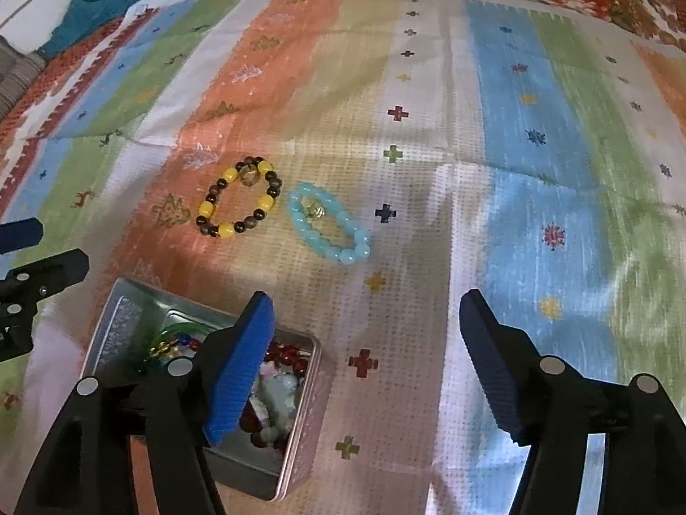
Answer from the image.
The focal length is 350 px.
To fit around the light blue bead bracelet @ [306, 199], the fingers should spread 4 centimetres.
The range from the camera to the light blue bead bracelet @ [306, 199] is 28 centimetres.
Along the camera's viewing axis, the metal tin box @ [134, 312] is 19 centimetres out.
